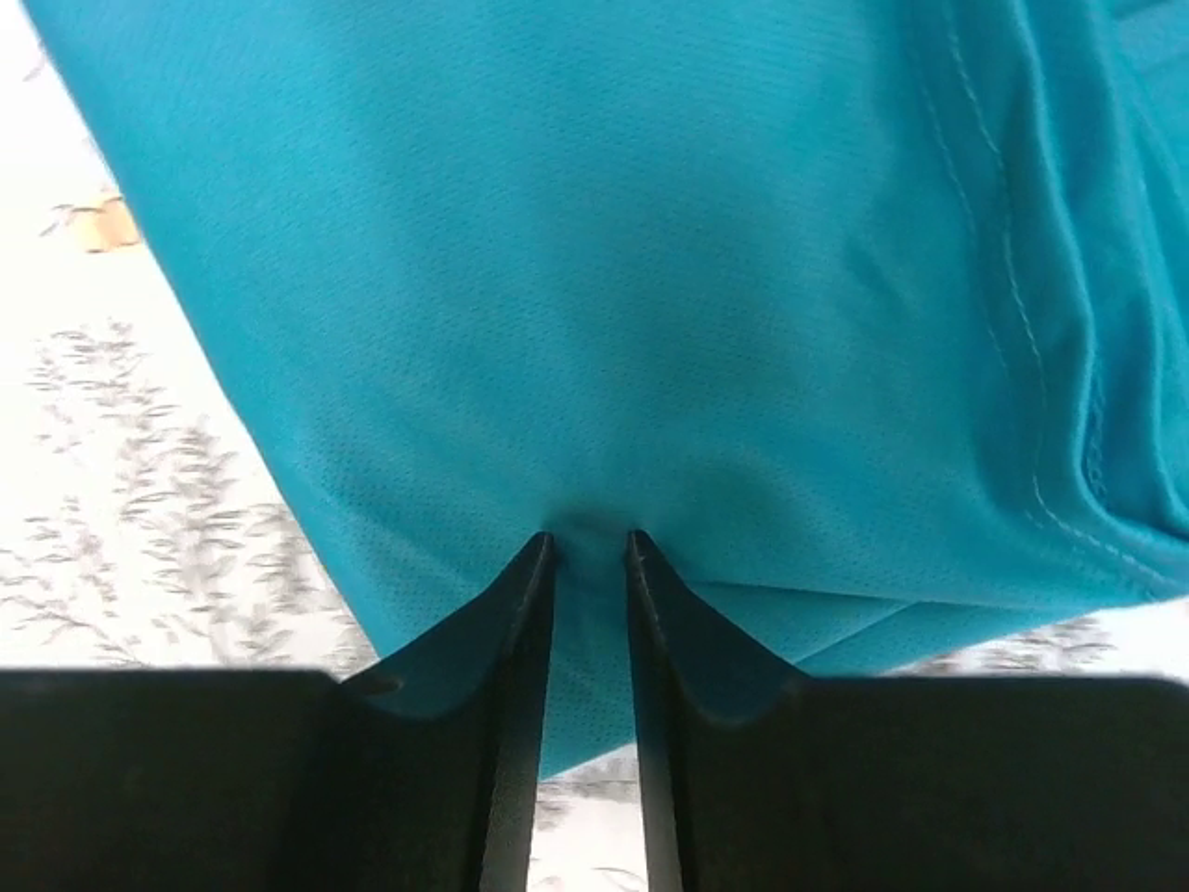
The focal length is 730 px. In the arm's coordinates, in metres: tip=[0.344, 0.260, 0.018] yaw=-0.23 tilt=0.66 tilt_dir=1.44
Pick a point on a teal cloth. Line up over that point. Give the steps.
Teal cloth: pixel (803, 288)
Spot straight below the gripper: (588, 548)
Error right in the image ≈ 0.040 m
Error up in the image ≈ 0.052 m
Image right, in the arm's axes = (cos(yaw), sin(yaw)) = (cos(-0.23), sin(-0.23)) = (0.974, -0.228)
Image up, in the arm's axes = (-sin(yaw), cos(yaw)) = (0.228, 0.974)
Move = error right × image right + error up × image up = 0.040 × (0.974, -0.228) + 0.052 × (0.228, 0.974) = (0.051, 0.042) m
New position = tip + move = (0.344, 0.260) + (0.051, 0.042) = (0.395, 0.302) m
Distance to move = √(0.051² + 0.042²) = 0.066 m
Lined up before moving (within 0.02 m)? 0.066 ≥ 0.02, so no
